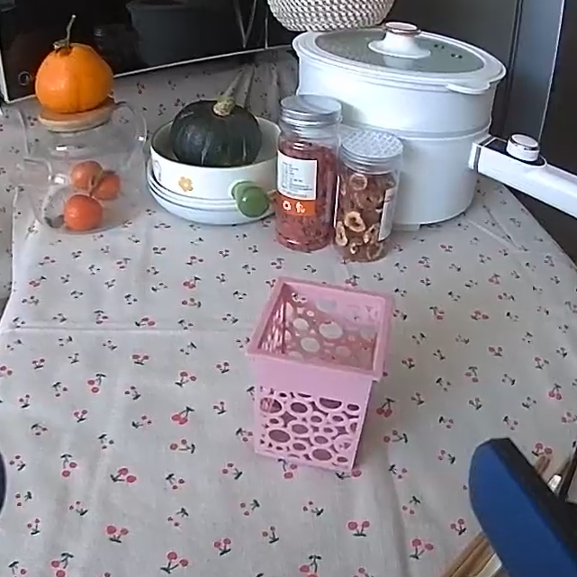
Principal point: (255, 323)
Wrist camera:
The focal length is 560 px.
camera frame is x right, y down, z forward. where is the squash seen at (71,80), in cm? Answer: (-16.1, -20.4, 50.3)
